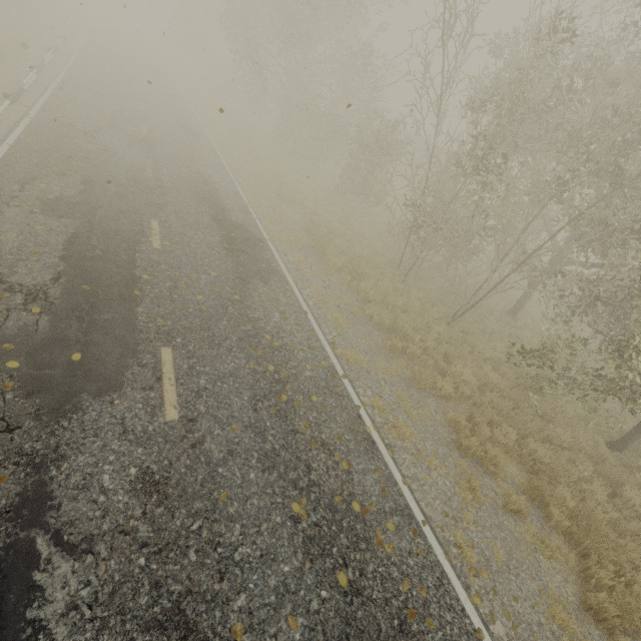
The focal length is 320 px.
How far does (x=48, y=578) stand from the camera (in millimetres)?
3076

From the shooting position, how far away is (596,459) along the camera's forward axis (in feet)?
29.9

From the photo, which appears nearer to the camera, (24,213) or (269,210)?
(24,213)

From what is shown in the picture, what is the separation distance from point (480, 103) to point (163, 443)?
1278 centimetres

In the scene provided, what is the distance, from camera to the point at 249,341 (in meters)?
6.79

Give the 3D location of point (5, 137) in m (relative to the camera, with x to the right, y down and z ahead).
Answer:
(-9.41, -5.46, 9.57)

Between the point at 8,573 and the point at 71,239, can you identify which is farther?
the point at 71,239

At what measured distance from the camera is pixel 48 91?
14.1 meters

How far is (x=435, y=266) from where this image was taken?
13.4 m

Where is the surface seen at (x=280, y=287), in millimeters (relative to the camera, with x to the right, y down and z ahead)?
(-1115, -917, 9031)

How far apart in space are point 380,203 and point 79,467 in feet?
38.9

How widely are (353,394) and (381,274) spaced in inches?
257

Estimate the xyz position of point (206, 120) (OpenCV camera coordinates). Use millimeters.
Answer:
(-8341, -14661, 23516)

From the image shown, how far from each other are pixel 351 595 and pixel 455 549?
7.05 ft

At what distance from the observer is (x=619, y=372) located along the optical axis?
6965 millimetres

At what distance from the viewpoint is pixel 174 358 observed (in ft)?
18.5

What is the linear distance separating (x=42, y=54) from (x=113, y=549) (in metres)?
28.3

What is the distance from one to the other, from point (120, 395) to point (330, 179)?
2420 centimetres

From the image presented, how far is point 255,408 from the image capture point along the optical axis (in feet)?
18.1

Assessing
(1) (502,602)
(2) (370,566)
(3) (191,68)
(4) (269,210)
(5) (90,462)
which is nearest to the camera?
(5) (90,462)

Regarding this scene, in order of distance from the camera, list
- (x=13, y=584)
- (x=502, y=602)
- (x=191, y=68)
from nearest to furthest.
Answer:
(x=13, y=584), (x=502, y=602), (x=191, y=68)

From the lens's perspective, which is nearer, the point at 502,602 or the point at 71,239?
the point at 502,602

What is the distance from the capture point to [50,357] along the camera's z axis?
4.78 meters
